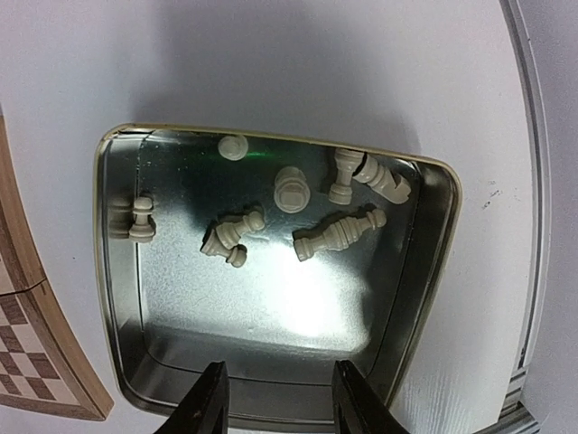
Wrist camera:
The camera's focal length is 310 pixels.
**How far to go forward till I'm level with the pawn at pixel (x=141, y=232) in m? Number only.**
0.098

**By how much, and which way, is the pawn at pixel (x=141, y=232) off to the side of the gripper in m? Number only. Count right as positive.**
-0.086

